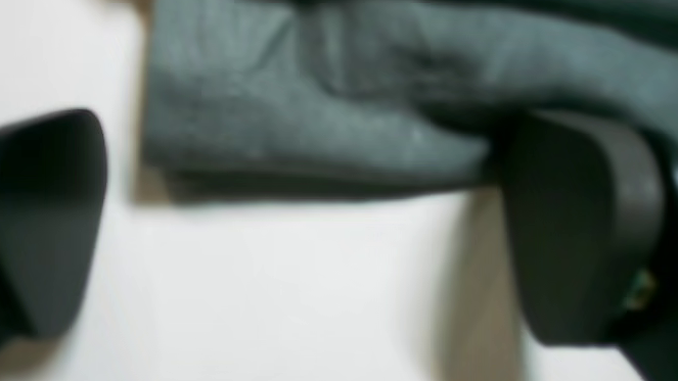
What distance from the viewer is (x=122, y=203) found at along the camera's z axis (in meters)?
0.118

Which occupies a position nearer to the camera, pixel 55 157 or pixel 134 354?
pixel 55 157

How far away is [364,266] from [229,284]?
0.096 ft

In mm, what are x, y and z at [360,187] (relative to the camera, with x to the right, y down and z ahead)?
(4, -1, 121)

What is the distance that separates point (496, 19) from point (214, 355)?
0.087 m

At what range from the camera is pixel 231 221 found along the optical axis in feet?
0.392

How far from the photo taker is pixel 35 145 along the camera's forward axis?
0.072 metres

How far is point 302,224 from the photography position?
12.0cm

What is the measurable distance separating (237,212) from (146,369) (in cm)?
3.9

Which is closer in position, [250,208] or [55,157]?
[55,157]

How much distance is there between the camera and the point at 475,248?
4.78 inches

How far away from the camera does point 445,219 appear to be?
12.1 cm

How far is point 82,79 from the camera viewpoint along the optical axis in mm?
119

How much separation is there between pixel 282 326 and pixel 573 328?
62 mm

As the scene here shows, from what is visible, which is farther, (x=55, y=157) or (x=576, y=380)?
(x=576, y=380)

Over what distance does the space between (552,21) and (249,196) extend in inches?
2.67

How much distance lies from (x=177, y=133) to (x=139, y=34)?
39 mm

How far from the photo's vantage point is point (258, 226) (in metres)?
0.120

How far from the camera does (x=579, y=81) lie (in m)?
0.094

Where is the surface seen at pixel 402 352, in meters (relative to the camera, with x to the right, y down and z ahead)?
(0.013, 0.035, 0.120)

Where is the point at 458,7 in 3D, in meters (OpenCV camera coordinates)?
(0.020, -0.031, 0.094)
